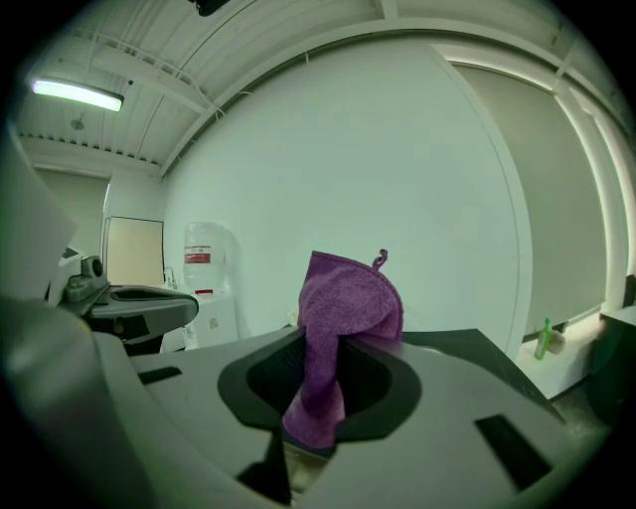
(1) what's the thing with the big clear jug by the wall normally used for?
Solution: It's used for dispensing drinking water.
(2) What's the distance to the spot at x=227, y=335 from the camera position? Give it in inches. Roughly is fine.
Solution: about 33 inches
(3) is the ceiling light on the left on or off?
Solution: On
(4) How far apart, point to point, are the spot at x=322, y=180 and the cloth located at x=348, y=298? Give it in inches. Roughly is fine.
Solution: about 27 inches
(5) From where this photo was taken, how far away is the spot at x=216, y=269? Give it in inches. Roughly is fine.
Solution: about 35 inches
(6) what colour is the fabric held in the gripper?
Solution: The fabric is purple.
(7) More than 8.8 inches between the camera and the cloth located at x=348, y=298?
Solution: no
